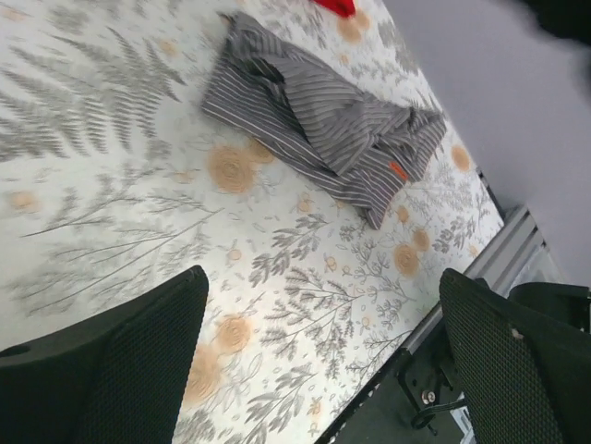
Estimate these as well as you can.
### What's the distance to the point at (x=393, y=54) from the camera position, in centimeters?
The depth is 54.9 cm.

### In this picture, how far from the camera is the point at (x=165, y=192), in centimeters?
Depth: 32.2 cm.

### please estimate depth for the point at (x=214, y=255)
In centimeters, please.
About 32.9 cm.

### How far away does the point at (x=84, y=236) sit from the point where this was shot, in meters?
Estimated at 0.284 m.

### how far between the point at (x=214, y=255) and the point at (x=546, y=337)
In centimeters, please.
About 27.6 cm, straight-line.

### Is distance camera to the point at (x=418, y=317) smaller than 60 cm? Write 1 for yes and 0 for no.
1

